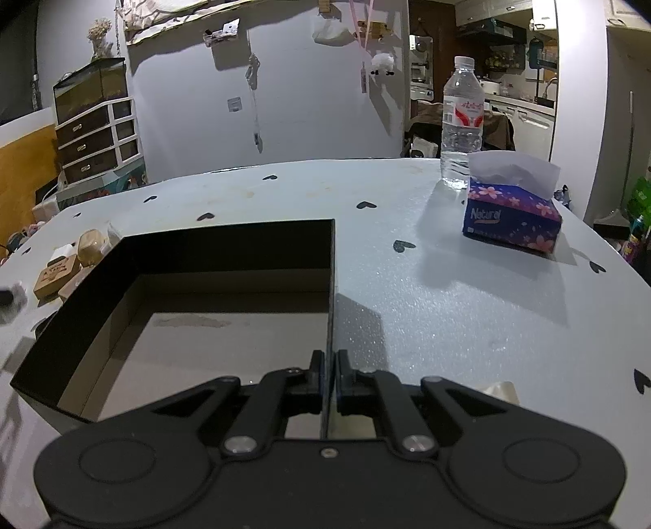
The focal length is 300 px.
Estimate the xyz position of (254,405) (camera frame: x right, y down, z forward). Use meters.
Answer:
(-0.019, 0.031, 0.069)

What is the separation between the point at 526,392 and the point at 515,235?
0.649ft

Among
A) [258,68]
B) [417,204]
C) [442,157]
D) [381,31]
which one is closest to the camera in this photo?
[417,204]

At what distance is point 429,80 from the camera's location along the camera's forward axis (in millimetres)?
2548

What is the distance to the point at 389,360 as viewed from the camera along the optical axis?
199 mm

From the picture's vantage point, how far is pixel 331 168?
55.2cm

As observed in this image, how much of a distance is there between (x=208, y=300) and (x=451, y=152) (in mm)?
418

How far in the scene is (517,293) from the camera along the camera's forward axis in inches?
9.53

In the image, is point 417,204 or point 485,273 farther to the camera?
point 417,204

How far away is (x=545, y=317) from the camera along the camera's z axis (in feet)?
0.70

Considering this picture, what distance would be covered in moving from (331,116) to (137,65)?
88.3 cm

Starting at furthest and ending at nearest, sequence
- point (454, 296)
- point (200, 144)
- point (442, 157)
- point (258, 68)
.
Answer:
point (200, 144)
point (258, 68)
point (442, 157)
point (454, 296)

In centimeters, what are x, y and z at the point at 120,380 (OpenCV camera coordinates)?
(-16.3, 7.6, 18.3)

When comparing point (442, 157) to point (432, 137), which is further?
point (432, 137)

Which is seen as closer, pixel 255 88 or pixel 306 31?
pixel 306 31

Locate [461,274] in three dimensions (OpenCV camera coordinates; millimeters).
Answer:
(123, -8, 271)

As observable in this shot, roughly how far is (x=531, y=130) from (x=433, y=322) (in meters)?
2.07

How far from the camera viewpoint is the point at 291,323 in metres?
0.23

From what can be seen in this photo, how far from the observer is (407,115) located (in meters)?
1.04

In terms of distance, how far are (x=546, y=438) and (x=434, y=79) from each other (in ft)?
11.08

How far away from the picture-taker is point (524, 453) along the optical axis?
0.04 m

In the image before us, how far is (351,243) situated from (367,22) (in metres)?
1.01

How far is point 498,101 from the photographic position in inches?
72.26
